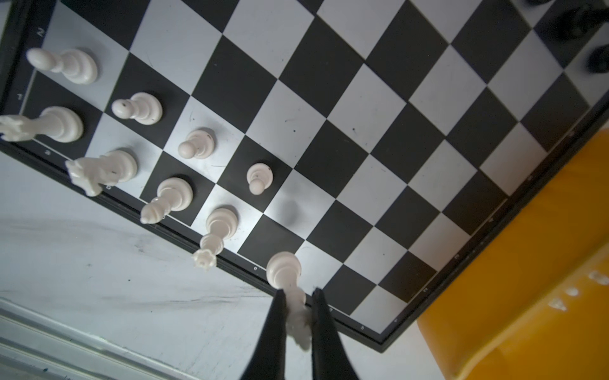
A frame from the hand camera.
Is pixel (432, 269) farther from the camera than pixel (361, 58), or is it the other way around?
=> pixel (432, 269)
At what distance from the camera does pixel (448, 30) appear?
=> 122 mm
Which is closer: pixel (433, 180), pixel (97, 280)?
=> pixel (433, 180)
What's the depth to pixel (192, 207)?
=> 140 mm
